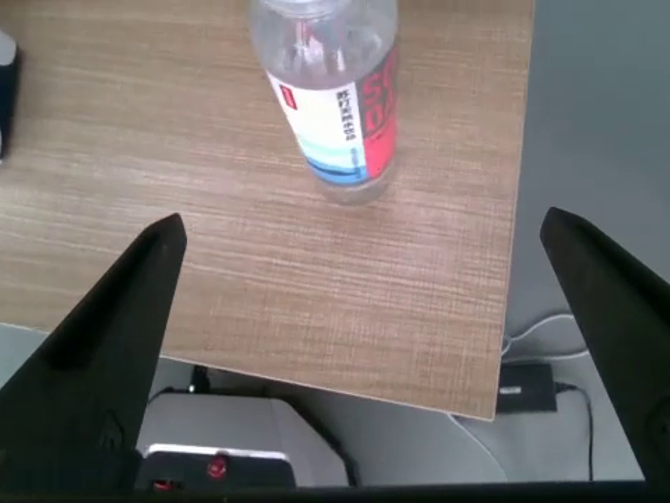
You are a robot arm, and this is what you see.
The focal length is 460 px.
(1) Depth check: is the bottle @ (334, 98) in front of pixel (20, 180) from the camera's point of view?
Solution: yep
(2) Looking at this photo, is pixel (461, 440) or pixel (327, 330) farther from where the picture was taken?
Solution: pixel (461, 440)
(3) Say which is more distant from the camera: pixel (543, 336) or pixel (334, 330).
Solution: pixel (543, 336)
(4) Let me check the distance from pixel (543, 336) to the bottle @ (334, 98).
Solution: 92.1 cm
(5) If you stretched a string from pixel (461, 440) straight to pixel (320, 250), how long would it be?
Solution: 80.9 cm
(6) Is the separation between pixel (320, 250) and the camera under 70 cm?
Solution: yep
